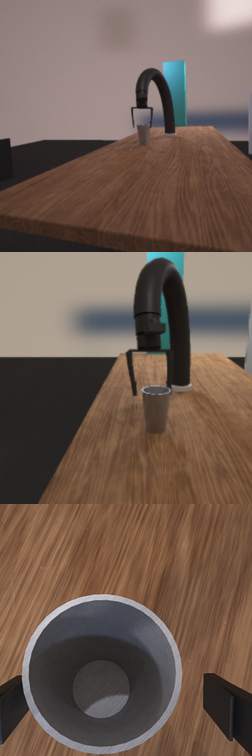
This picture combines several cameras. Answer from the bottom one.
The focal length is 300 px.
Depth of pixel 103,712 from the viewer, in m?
0.240 m from the camera.
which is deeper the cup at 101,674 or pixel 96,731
The cup at 101,674, I'd say.
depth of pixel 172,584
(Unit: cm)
28.0 cm.
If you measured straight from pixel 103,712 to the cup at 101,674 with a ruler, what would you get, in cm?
roughly 3.0 cm
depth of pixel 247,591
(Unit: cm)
Approximately 28.5 cm.
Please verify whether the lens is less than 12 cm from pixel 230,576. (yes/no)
no
